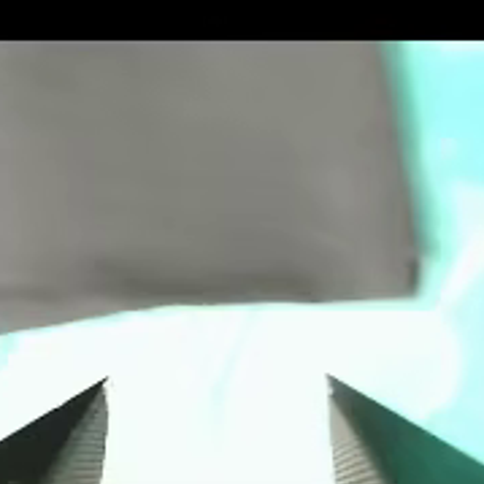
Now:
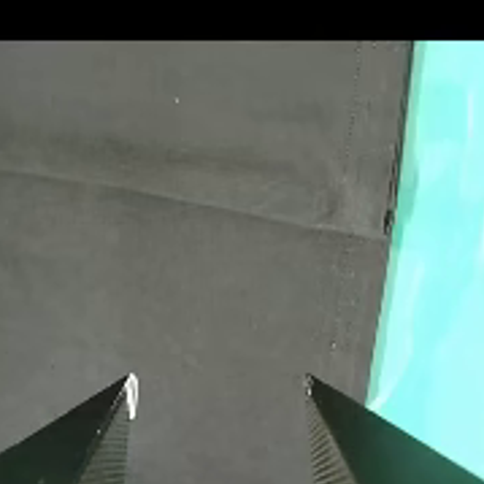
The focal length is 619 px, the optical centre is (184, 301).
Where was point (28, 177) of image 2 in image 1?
out of view
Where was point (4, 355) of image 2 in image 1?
out of view
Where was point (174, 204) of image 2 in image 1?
out of view
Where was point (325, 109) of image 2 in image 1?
out of view
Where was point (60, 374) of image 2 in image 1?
out of view
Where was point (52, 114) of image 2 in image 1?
out of view
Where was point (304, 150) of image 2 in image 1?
out of view
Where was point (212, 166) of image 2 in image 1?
out of view
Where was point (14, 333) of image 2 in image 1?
out of view
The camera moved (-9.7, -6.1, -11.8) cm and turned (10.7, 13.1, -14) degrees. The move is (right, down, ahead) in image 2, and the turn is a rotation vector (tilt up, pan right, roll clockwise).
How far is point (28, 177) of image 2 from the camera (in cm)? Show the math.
In image 1: out of view, so can't triangulate
Estimated depth ≈ 37.1 cm
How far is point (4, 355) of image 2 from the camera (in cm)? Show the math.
In image 1: out of view, so can't triangulate
Estimated depth ≈ 41.6 cm
